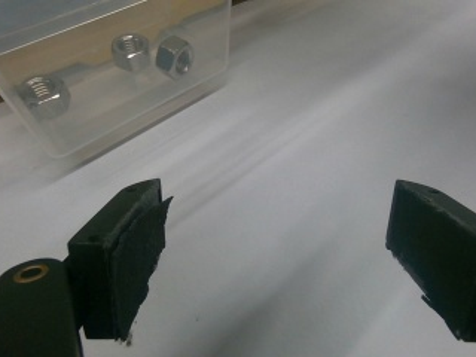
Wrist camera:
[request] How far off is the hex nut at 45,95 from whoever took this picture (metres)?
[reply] It's 0.140 metres away.
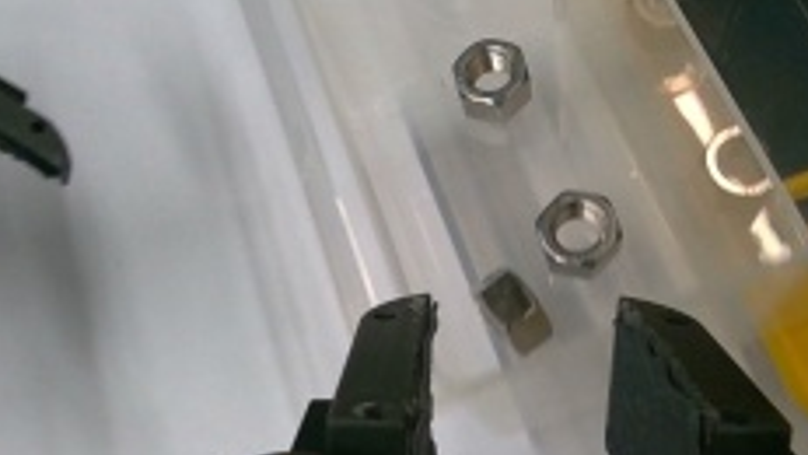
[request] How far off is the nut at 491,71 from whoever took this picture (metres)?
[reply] It's 0.230 metres away.
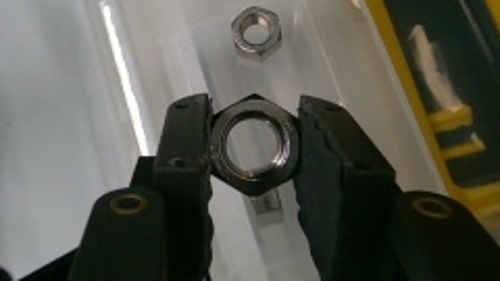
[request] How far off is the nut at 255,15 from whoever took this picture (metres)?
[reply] It's 0.200 metres away.
